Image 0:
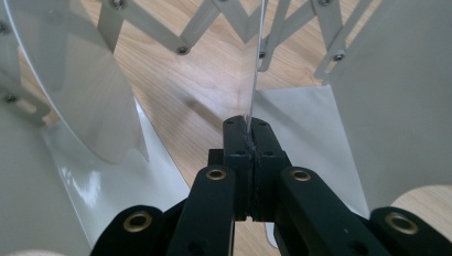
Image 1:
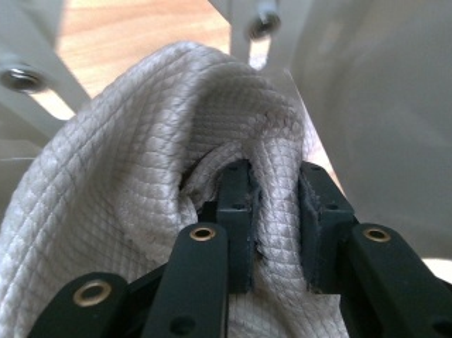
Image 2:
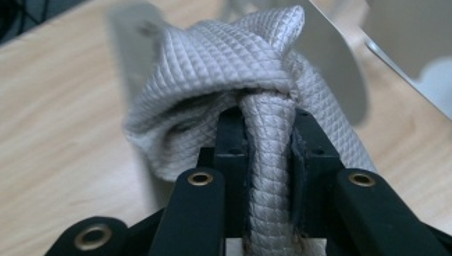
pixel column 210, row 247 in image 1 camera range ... 7 cm
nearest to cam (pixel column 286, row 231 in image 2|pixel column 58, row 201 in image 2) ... pixel column 286, row 231 in image 2
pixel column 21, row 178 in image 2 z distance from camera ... 32 cm
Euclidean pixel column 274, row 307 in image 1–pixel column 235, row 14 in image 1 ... 12 cm
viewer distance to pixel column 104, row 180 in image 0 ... 20 cm
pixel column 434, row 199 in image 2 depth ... 25 cm
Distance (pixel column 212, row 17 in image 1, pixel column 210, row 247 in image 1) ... 11 cm
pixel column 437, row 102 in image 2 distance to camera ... 28 cm
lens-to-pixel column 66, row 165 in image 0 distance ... 20 cm
